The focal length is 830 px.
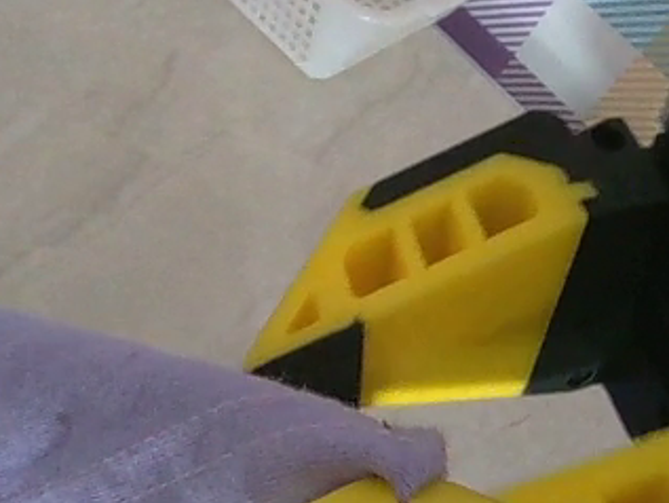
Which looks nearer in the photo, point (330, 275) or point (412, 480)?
point (412, 480)

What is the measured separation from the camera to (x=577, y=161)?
5.37 inches

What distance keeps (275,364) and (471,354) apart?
3.7cm

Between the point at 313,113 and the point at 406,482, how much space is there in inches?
20.83

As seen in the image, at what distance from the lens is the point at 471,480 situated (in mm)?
484

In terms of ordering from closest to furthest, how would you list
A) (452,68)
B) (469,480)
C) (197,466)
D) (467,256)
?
(197,466) → (467,256) → (469,480) → (452,68)

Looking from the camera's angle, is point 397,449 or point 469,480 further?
point 469,480

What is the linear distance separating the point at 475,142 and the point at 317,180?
427 millimetres

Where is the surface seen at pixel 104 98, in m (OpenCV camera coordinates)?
(-0.146, -0.098, 0.538)

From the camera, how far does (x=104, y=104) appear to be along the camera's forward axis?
1.758ft

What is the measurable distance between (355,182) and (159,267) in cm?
15.8

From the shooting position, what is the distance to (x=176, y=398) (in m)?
0.12

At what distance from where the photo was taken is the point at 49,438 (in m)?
0.12

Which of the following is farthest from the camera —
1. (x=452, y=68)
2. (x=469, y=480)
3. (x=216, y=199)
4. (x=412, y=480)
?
(x=452, y=68)

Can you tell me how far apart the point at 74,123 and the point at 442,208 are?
0.43 metres

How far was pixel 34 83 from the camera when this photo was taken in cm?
52.5

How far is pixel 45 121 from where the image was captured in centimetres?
51.2

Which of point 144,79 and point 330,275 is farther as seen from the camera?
point 144,79

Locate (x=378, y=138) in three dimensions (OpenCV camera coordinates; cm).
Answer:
(3.4, -8.4, 61.2)

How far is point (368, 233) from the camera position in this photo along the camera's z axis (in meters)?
0.14

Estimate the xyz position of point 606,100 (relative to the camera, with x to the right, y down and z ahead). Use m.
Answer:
(0.244, -0.135, 0.719)

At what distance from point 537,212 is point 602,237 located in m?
0.01

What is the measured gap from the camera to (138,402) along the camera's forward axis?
11.9cm
